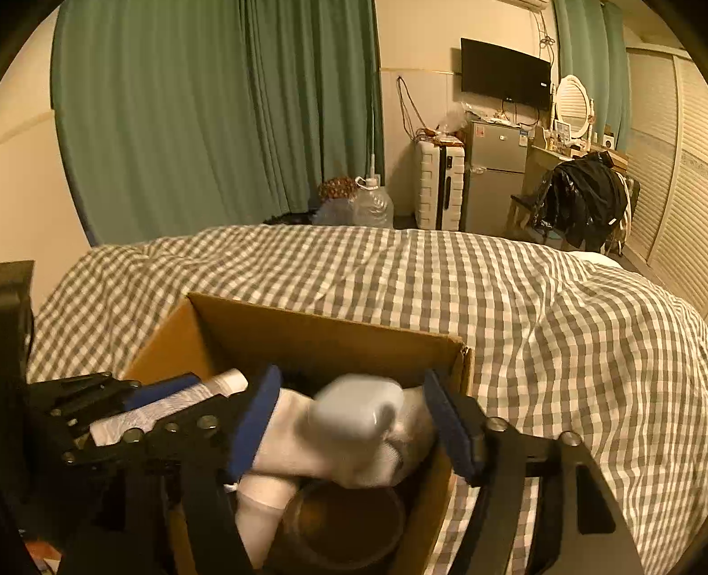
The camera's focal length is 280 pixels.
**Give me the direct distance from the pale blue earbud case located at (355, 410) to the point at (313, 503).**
about 102 mm

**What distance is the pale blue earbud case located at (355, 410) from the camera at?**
about 139 mm

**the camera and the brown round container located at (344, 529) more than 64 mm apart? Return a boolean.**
true

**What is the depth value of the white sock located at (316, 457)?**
about 139 mm

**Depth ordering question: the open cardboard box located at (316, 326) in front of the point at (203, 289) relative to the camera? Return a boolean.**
true

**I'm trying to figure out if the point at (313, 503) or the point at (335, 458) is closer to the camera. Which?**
the point at (335, 458)

